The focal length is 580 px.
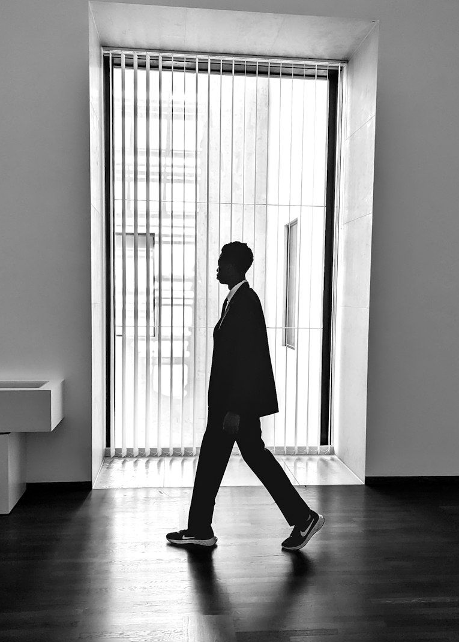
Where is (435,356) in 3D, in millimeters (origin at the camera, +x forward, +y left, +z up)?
(4322, -1552, -271)

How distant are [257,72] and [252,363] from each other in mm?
2836

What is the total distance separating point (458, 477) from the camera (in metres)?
4.36

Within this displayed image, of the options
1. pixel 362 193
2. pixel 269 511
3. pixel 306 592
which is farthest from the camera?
pixel 362 193

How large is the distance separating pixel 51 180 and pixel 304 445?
2.92m

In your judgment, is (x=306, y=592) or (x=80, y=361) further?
(x=80, y=361)

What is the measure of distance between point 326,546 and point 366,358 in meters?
1.54

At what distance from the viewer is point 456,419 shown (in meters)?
4.34

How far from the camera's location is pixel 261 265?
488cm

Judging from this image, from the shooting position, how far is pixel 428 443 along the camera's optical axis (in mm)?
4331

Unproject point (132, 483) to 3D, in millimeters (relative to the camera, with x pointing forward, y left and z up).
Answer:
(4163, 704, -1178)

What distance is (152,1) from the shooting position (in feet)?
13.1

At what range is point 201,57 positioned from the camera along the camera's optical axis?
4613mm

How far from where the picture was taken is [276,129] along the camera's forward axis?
4.78 metres

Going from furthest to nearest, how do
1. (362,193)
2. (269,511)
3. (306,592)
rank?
(362,193)
(269,511)
(306,592)

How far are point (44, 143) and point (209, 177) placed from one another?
4.40 feet

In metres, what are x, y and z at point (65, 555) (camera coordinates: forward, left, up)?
(3.00, 0.85, -1.23)

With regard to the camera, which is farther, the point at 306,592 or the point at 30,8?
the point at 30,8

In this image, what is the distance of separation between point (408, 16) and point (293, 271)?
81.2 inches

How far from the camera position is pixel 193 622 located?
2361mm

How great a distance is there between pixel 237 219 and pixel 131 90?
1.31 metres

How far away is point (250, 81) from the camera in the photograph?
15.5 ft

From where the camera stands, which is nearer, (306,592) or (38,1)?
(306,592)
